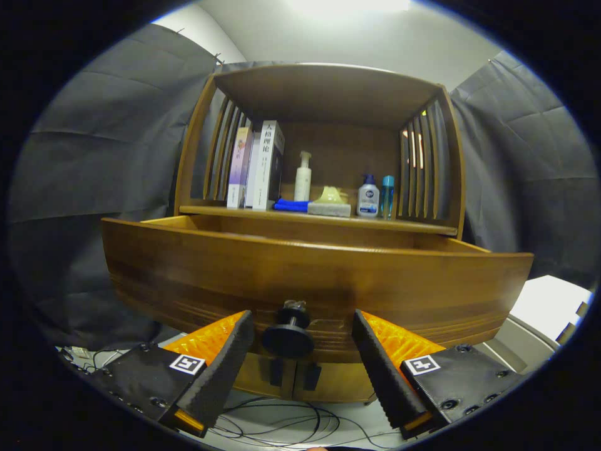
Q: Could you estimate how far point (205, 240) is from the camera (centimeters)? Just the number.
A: 13.8
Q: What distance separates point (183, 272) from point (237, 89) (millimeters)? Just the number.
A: 529
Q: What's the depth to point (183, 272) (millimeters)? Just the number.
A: 145
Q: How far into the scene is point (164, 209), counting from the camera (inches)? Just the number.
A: 29.6
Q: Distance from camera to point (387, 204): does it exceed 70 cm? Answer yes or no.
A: No
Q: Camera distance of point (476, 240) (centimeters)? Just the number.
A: 73.2
